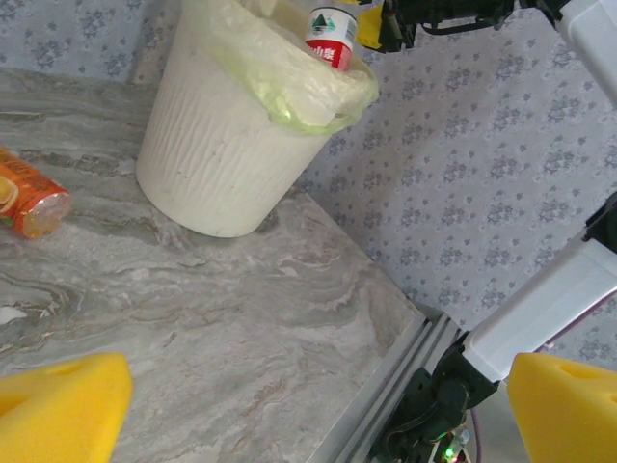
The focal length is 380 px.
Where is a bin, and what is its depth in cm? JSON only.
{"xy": [249, 105], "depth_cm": 42.0}
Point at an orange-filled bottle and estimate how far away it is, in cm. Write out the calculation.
Pixel: (35, 203)
Opposite edges: (6, 222), (39, 172)
Apparent size = √((39 - 6)² + (222 - 172)²) = 60 px
Actual size ≈ 5.9 cm
Depth = focal length × actual size / apparent size = 380 × 5.9 / 60 = 37.4 cm
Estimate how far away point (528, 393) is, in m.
0.085
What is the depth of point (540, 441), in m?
0.081
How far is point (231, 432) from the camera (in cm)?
38.5
